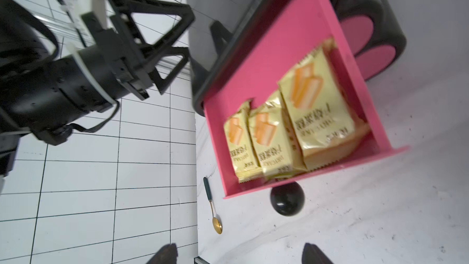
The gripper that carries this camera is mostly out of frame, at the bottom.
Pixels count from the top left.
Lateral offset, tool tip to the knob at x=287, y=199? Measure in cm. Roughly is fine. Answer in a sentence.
The lateral move that lines the hand up with the knob at x=287, y=199 is 4 cm to the right.

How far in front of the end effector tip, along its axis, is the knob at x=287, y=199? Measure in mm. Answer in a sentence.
Measured along the approach axis, the fingertips are short of the knob at x=287, y=199 by 58 mm.

